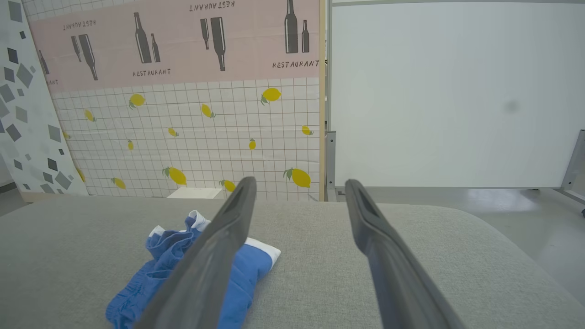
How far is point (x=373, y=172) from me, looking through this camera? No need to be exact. 114cm
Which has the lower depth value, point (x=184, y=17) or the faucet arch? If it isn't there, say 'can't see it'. can't see it
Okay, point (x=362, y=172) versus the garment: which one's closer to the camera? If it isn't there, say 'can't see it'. the garment
